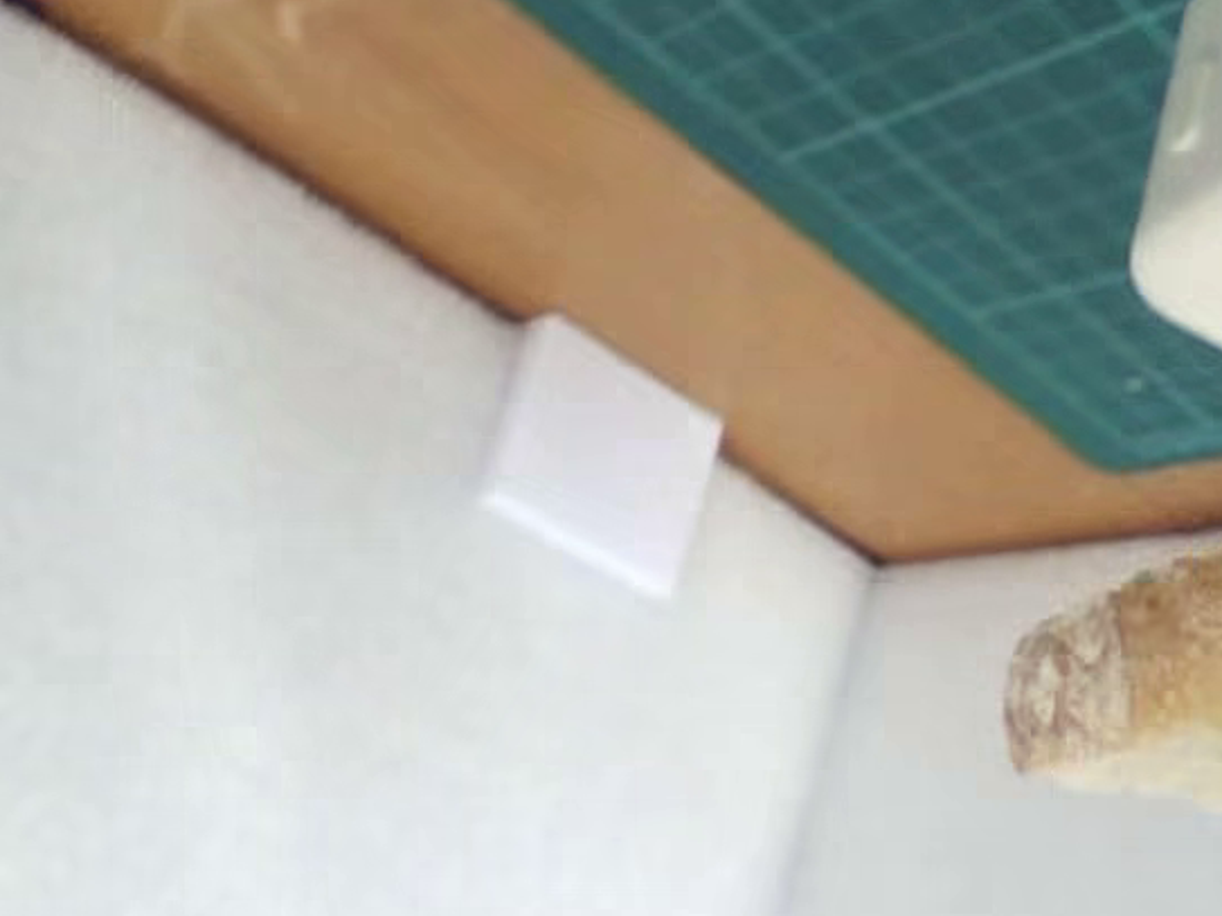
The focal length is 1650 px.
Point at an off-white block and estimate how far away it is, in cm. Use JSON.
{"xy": [608, 446], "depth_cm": 56.0}
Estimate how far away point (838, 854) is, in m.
0.615
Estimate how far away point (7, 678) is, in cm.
44.1
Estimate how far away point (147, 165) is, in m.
0.468
